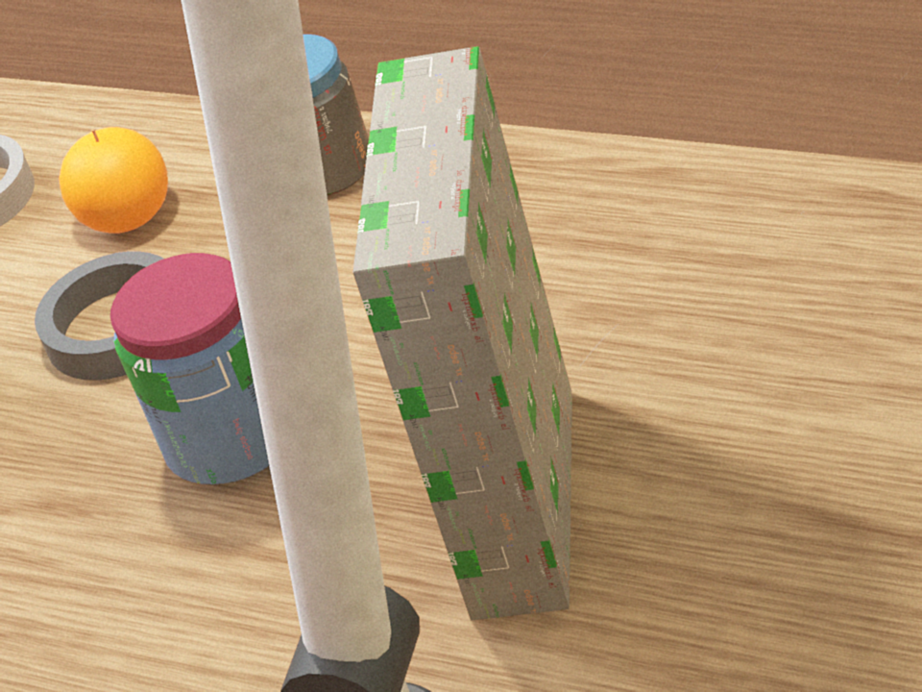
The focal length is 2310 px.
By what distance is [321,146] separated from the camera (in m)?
1.57

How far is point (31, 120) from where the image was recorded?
1.76 m

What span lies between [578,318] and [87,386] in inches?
12.85

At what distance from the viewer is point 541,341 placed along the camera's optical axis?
4.292 ft

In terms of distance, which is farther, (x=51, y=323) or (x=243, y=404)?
(x=51, y=323)

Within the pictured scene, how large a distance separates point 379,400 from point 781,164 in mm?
313

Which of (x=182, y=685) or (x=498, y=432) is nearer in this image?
(x=498, y=432)

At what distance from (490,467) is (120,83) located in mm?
1805

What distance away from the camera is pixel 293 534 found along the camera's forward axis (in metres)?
1.07

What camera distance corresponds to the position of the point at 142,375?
135.7 centimetres

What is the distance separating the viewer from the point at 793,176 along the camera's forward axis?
4.948 feet

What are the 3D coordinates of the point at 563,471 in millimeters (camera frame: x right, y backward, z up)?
(58, -1323, -72)

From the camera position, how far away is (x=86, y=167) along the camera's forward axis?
1585 mm

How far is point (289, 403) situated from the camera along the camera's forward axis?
1.00m

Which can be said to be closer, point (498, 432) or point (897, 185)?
point (498, 432)

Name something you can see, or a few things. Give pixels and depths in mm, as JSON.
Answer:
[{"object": "box", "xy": [468, 332], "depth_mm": 1140}]

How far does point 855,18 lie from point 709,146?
1167 mm

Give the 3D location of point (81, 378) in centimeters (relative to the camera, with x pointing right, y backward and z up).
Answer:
(-24.9, -151.9, -2.1)
